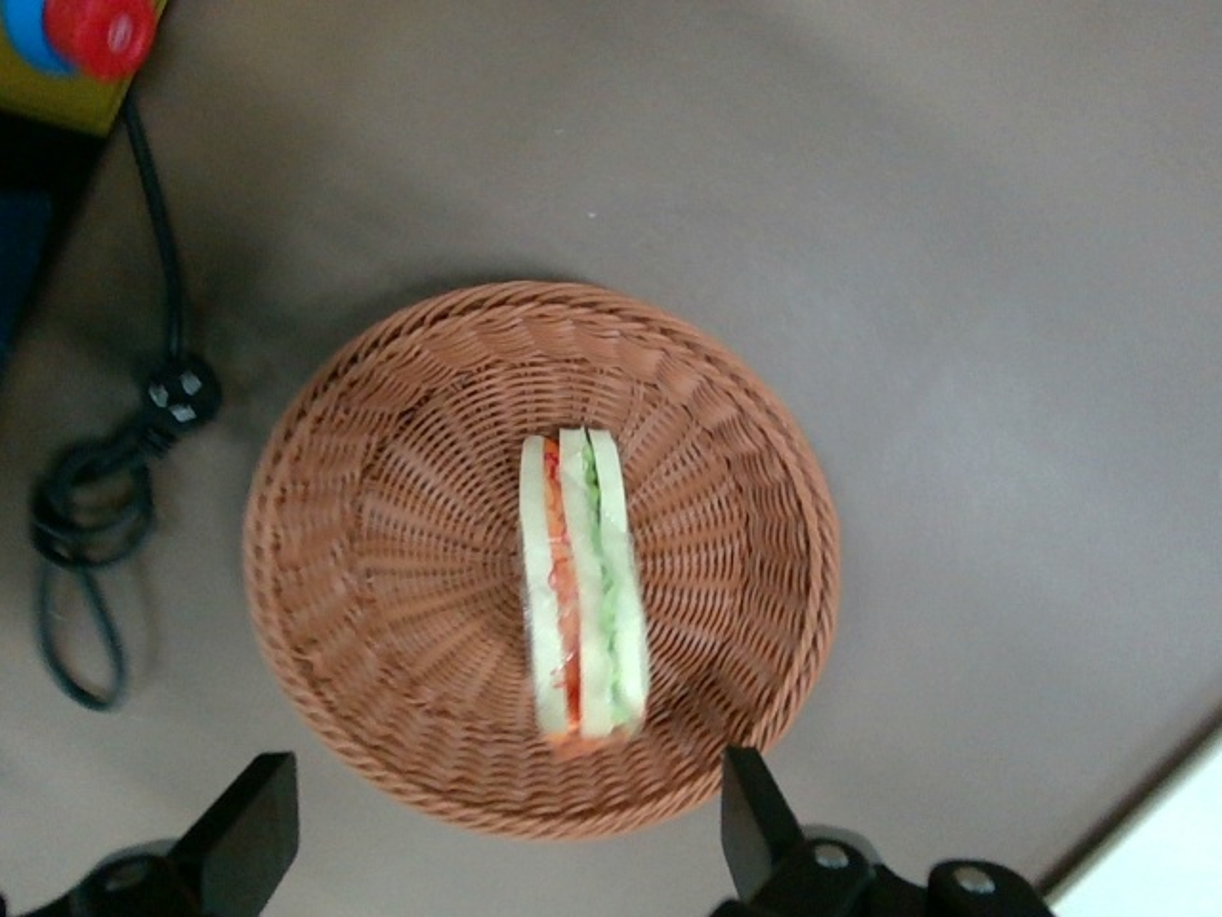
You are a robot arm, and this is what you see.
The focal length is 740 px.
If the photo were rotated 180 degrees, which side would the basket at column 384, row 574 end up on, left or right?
right
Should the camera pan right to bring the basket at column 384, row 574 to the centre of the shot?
no
